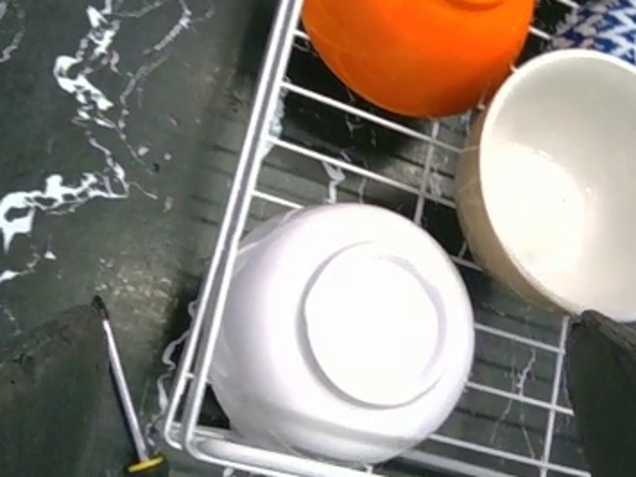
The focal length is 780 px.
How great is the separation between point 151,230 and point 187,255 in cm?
2.0

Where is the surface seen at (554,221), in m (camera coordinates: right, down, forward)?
(0.107, -0.008, 0.345)

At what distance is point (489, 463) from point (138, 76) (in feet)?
0.838

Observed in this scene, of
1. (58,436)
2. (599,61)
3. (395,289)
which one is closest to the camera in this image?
(58,436)

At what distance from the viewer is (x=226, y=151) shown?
37.5 centimetres

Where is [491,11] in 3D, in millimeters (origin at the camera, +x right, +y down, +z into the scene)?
(73, -95, 320)

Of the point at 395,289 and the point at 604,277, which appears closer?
the point at 395,289

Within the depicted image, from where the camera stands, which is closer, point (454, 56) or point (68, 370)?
point (68, 370)

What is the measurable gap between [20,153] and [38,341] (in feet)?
0.805

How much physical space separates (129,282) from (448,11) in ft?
0.592

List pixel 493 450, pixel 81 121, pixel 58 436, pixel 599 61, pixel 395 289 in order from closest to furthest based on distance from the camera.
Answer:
pixel 58 436
pixel 395 289
pixel 599 61
pixel 81 121
pixel 493 450

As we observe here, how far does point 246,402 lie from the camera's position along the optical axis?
0.281 m

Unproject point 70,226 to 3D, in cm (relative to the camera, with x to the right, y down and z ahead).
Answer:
(-10.9, -0.5, 34.5)

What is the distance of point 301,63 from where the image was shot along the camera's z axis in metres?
0.396

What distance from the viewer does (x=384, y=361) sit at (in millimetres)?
274

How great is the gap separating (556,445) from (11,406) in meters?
0.346

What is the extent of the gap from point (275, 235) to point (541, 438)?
0.656 feet

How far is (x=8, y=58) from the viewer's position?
350 millimetres

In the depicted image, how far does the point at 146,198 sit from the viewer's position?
1.175 feet

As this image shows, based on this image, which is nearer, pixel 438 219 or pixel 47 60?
pixel 47 60

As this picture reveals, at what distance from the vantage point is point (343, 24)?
0.334m

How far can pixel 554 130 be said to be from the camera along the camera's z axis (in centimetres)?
34.5

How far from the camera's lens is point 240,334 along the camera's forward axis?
0.913 feet
